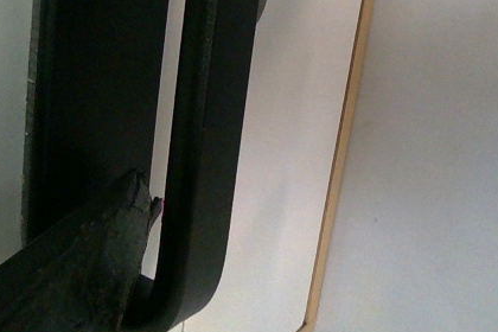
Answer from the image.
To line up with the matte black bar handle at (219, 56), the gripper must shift left.
